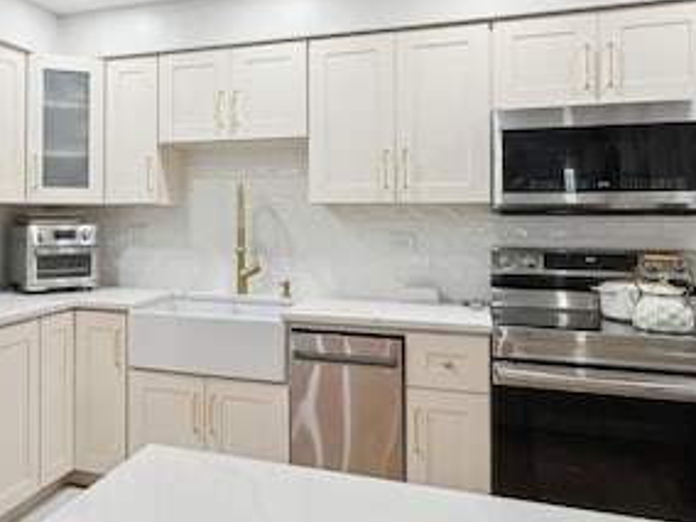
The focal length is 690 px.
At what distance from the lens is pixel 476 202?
3265 mm

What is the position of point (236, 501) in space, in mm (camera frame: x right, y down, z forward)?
(-176, 356, 1066)

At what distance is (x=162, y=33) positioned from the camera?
3.46m

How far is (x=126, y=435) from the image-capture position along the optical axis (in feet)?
10.5

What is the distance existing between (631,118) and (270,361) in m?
1.76

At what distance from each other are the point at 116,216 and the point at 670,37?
9.19 ft

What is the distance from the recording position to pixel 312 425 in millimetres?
3080

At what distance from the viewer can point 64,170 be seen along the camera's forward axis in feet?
11.3

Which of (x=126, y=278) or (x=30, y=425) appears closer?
(x=30, y=425)

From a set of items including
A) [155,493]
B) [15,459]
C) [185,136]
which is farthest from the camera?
[185,136]

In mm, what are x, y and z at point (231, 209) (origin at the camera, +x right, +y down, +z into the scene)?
(-655, -286, 3769)

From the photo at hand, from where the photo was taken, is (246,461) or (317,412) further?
(317,412)

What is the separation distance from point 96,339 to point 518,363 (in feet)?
6.04

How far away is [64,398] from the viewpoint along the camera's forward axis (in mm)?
3182

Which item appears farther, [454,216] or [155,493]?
[454,216]

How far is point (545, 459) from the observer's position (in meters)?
2.91

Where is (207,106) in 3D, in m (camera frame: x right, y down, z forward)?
(-0.73, -0.80, 3.44)

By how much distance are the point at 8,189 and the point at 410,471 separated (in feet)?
7.24

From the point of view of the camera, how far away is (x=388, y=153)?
10.8 feet

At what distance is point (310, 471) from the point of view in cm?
123

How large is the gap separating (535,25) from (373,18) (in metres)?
0.68

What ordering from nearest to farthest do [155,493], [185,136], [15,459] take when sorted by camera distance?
[155,493] → [15,459] → [185,136]

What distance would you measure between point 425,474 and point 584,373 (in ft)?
2.37
